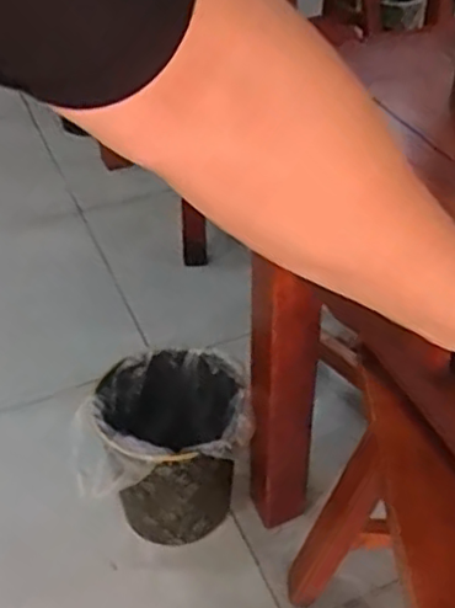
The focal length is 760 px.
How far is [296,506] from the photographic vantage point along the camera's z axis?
121.5 cm

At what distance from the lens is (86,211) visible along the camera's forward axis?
1.97 metres

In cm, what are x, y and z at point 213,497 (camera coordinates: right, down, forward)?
(-2.0, 29.1, 116.9)

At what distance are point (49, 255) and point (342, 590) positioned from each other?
1112 mm

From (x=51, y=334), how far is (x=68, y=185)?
0.52 metres

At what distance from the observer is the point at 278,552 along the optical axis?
1.21 meters

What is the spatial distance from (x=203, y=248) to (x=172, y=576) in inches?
30.75

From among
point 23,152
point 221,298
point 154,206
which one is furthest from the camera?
point 23,152

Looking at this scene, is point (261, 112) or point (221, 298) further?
point (221, 298)

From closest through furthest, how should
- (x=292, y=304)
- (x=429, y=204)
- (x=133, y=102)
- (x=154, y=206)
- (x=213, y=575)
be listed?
(x=133, y=102) → (x=429, y=204) → (x=292, y=304) → (x=213, y=575) → (x=154, y=206)

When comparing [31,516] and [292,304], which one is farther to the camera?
[31,516]

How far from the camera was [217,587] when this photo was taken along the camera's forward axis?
1.17 meters

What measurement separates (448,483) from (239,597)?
0.51 m

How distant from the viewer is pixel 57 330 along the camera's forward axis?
1.73 m

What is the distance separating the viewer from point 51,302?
179.9 cm

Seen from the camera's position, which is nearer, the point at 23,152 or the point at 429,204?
the point at 429,204

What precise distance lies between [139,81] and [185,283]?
143.8 cm

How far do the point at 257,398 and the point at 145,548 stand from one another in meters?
0.32

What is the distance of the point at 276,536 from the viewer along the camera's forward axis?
1.23 m

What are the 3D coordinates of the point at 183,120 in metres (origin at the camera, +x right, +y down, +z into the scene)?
(-0.017, -0.073, 0.305)

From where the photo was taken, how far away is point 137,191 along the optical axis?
6.465 ft

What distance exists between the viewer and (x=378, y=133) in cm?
37.0

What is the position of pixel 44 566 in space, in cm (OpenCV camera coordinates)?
(-27.7, 40.0, 121.0)
